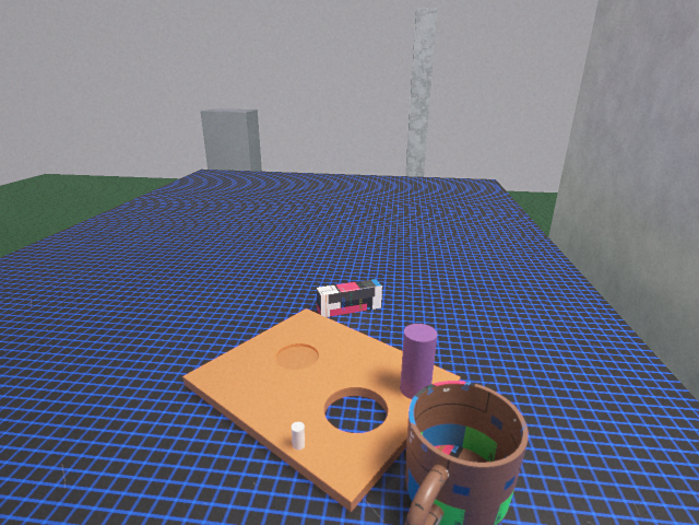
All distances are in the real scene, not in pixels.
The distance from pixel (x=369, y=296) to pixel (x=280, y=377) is 17cm.
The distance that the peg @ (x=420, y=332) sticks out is 6cm.
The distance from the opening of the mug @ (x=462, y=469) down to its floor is 6cm.
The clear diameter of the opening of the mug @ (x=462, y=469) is 7cm.
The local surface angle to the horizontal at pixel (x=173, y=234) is 0 degrees.
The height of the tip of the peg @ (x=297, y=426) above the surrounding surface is 2cm.
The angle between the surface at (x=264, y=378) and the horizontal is 0 degrees.
